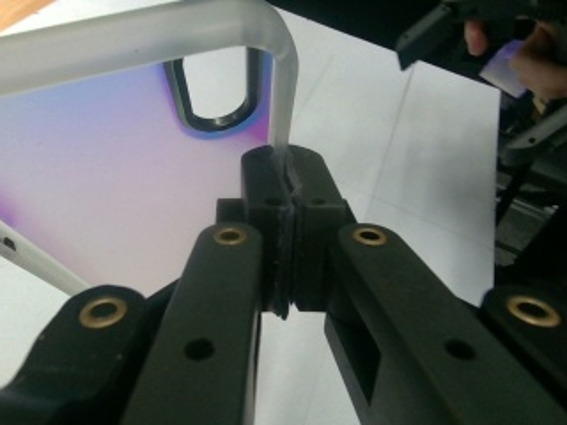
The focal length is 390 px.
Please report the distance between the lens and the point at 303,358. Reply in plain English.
Seen from the camera, the point at 303,358 lies at a depth of 24.4 centimetres.

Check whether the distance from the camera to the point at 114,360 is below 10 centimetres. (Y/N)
Y.

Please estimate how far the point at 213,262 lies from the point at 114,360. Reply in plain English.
The point at 213,262 and the point at 114,360 sit about 2.5 centimetres from each other.

